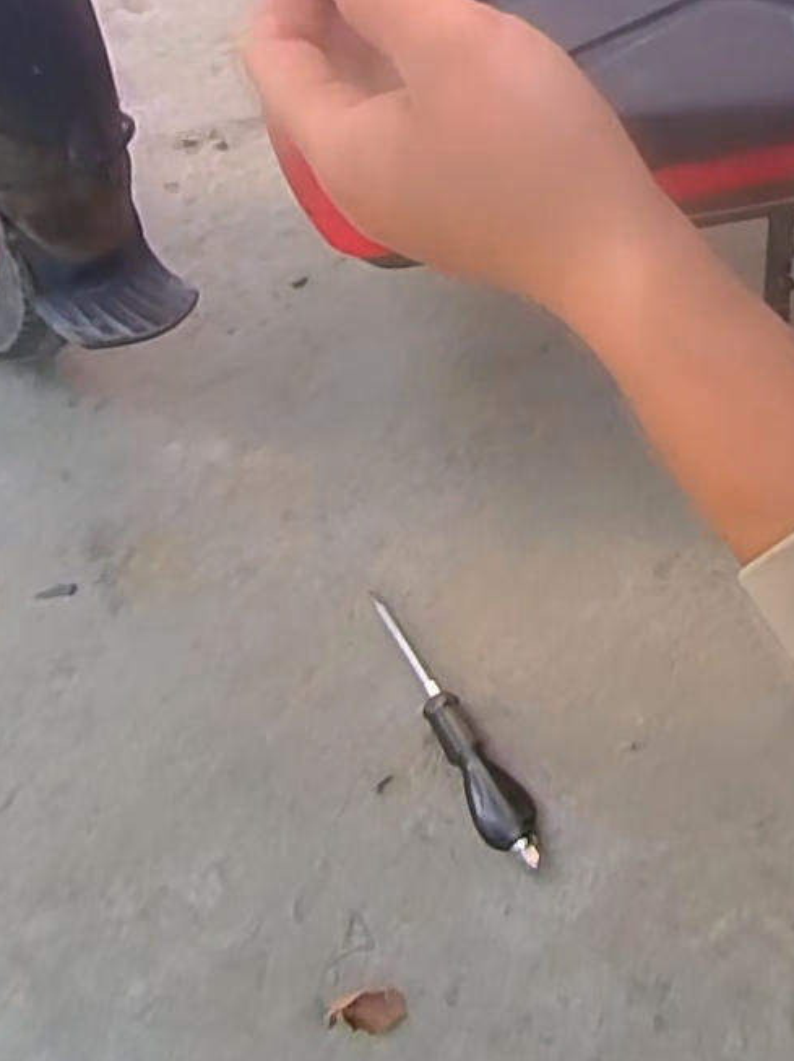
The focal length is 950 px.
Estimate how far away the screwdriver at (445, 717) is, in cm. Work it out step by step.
Opposite edges: (377, 595), (497, 852)
Physical size across the view ≈ 16.3 cm
Apparent size = √((497 − 377)² + (852 − 595)²) = 284 px
Depth = focal length × physical size / apparent size = 950 × 16.3 / 284 = 54.5 cm
